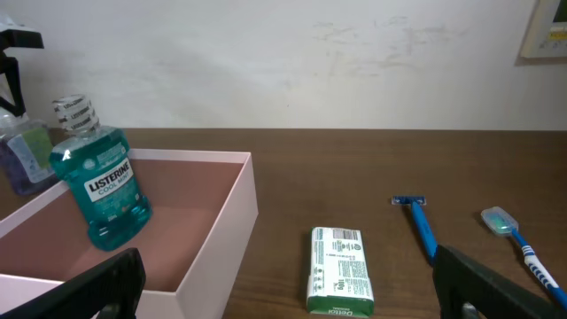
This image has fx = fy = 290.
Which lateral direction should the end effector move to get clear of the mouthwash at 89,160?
Right
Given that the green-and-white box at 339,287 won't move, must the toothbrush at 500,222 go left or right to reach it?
Left
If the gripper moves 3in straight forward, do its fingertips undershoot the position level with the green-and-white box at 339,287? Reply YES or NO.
YES
